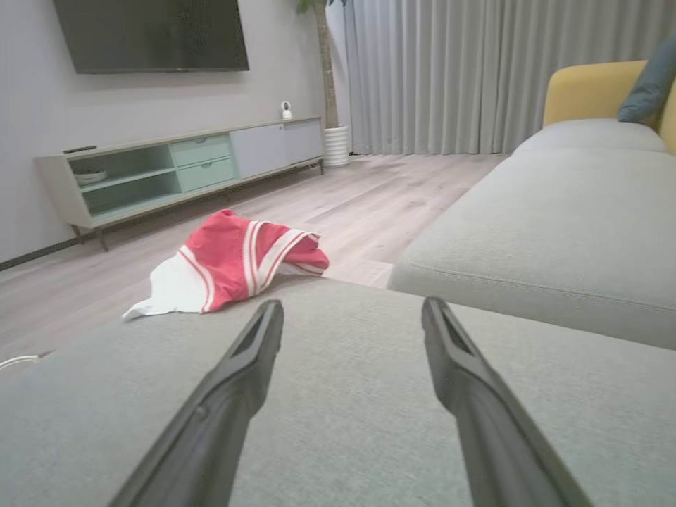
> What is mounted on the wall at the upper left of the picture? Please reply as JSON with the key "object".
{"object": "television"}
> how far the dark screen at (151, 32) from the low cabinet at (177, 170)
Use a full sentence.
The segment joining the dark screen at (151, 32) and the low cabinet at (177, 170) has a length of 0.87 meters.
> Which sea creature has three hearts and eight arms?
An octopus
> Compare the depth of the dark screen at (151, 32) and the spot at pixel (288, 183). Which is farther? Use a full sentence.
As for the dark screen at (151, 32) and the spot at pixel (288, 183), the farther away is the spot at pixel (288, 183).
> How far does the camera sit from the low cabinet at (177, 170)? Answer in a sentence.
The camera's distance to the low cabinet at (177, 170) comes out to 2.19 meters.
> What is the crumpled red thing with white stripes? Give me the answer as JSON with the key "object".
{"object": "cloth"}
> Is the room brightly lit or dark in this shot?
The room is brightly and fairly evenly lit.
